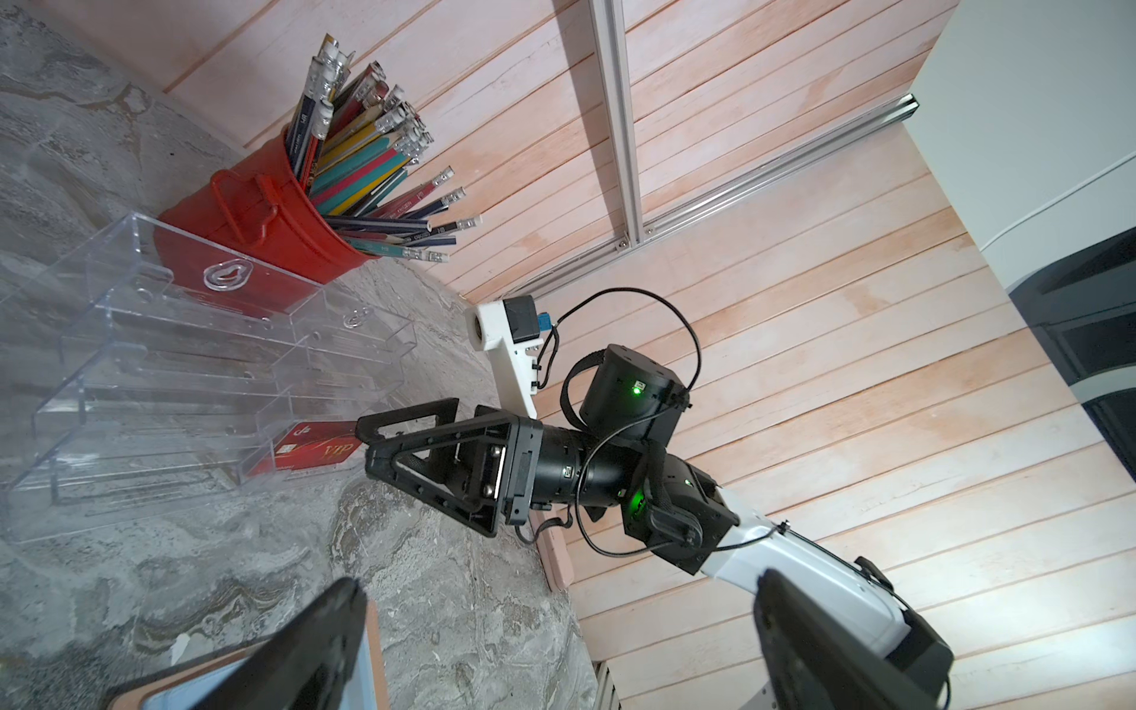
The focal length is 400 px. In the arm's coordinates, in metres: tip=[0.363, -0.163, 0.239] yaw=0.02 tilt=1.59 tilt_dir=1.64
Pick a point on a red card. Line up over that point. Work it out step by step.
Red card: at (311, 453)
Spot straight below the gripper: below the image
Error right in the image ≈ -0.003 m
Error up in the image ≈ 0.188 m
Image right, in the arm's axes = (cos(yaw), sin(yaw)) = (cos(0.02), sin(0.02)) = (1.000, 0.020)
Image up, in the arm's axes = (-sin(yaw), cos(yaw)) = (-0.020, 1.000)
Move = error right × image right + error up × image up = -0.003 × (1.000, 0.020) + 0.188 × (-0.020, 1.000) = (-0.007, 0.188) m
Goal = tip + move = (0.363, -0.163) + (-0.007, 0.188) = (0.356, 0.025) m
Length of the move = √((-0.007)² + 0.188²) = 0.188 m
Already lined up (within 0.02 m)? 0.188 ≥ 0.02, so no
